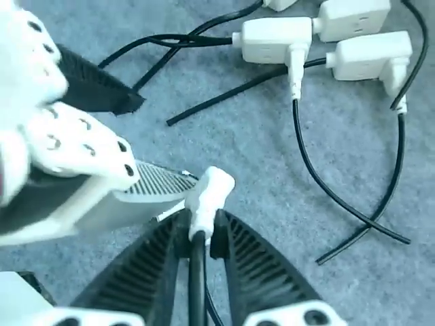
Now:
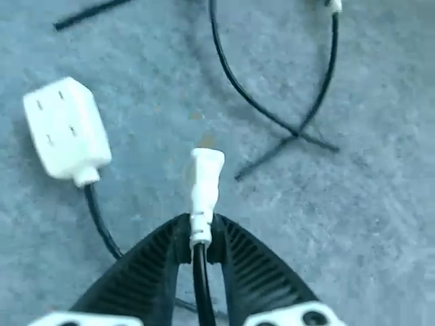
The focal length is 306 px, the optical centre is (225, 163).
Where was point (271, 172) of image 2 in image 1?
[348, 259]
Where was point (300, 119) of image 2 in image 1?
[372, 210]
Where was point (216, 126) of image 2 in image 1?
[298, 213]
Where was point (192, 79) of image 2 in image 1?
[277, 171]
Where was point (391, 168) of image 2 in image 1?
out of view
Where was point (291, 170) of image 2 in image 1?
[367, 258]
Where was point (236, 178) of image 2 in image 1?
[316, 261]
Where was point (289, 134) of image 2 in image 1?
[363, 224]
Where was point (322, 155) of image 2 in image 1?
[394, 246]
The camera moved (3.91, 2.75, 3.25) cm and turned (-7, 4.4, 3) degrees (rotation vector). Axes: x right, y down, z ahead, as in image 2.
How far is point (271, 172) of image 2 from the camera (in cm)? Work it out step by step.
In image 1: (348, 259)
Lens distortion: small
Without the rotation = (348, 259) rotated by (7, -4.4, -3) degrees = (322, 212)
Parallax in x = 322 - 271 = 51 px
Pixels from centre = 322 - 225 = 97 px
Depth = (focal length · move right - pixels from centre · move ahead) / parallax = (306 · 3.91 - 97 · 3.25) / 51 = (1196.46 - 315.25) / 51 = 881.21 / 51 = 17.3 cm
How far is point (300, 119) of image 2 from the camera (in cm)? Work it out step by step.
In image 1: (372, 210)
Lens distortion: small
Without the rotation = (372, 210) rotated by (7, -4.4, -3) degrees = (344, 165)
Parallax in y = 165 - 119 = 46 px
Pixels from centre = 165 - 163 = 2 px
Depth = (focal length · move down - pixels from centre · move ahead) / parallax = (306 · 2.75 - 2 · 3.25) / 46 = (841.5 - 6.5) / 46 = 835 / 46 = 18.2 cm
